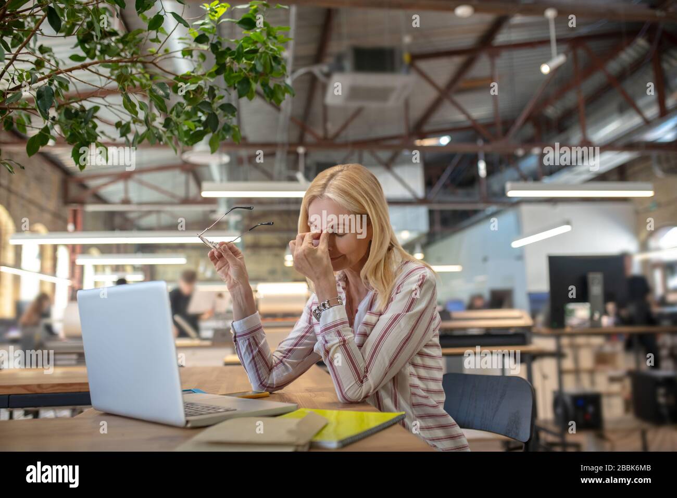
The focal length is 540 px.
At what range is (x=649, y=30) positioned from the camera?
24.8 ft

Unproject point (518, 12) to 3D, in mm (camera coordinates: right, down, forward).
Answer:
(1765, -2317, 5277)

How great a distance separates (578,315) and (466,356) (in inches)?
241

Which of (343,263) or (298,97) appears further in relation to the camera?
(298,97)

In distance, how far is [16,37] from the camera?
1360mm

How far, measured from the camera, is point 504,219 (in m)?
12.1

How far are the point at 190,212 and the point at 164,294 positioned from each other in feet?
44.2

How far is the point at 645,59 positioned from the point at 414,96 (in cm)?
350

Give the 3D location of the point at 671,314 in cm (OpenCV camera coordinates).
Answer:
(578, 114, 933)

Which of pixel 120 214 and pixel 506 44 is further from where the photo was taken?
pixel 120 214

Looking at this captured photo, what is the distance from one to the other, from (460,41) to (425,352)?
285 inches

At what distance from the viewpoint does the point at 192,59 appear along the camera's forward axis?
1.66 metres

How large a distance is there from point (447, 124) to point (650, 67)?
355cm

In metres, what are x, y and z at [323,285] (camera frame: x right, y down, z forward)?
(-0.04, 0.09, 1.31)

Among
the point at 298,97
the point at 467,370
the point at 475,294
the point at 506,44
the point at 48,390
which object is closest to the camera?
the point at 48,390

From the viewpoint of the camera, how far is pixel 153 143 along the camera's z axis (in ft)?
5.13

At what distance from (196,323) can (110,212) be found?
6.95 metres

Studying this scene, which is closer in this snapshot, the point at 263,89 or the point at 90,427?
the point at 90,427

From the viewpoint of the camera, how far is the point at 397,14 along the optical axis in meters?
6.64

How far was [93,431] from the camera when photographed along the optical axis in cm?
102

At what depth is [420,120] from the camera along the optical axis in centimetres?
1020

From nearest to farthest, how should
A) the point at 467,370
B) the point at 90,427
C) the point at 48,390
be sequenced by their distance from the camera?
the point at 90,427, the point at 48,390, the point at 467,370

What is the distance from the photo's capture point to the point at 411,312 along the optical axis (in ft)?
4.22
